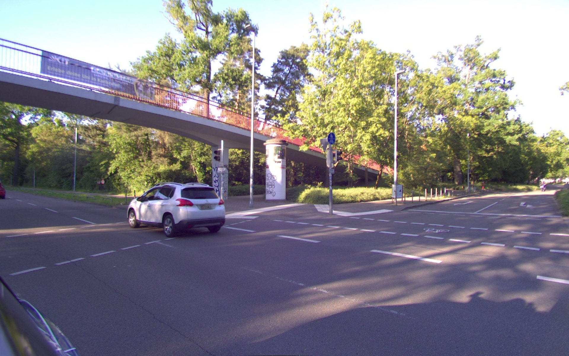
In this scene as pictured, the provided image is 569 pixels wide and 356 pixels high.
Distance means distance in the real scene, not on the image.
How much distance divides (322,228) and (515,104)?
1831 inches

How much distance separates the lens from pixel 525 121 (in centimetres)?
4226

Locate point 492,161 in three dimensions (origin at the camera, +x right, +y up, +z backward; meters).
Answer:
(41.13, 2.85, -57.21)

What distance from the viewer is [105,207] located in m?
19.2

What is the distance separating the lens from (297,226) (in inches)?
447

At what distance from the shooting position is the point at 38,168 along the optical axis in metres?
52.7

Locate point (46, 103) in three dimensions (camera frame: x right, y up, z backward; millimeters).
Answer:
(-10910, 3343, -13800)

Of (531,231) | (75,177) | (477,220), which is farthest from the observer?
(75,177)

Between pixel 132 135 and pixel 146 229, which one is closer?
pixel 146 229

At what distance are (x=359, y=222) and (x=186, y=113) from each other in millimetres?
11892

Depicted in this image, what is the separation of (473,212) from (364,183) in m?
25.2

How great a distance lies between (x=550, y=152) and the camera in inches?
2232

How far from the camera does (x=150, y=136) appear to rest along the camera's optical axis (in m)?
35.5

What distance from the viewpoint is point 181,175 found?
30.5 m

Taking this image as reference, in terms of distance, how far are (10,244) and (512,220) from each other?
16.8 meters

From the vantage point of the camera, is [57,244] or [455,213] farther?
[455,213]

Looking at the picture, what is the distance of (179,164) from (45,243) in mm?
26452

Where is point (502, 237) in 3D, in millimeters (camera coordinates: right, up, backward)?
(6445, -1711, -8569)

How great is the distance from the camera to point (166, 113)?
1688cm

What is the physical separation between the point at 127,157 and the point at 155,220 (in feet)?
78.9

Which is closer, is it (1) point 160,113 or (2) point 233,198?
(2) point 233,198

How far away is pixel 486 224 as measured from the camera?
1113cm

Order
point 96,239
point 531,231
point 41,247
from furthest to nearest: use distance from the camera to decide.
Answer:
point 531,231 → point 96,239 → point 41,247
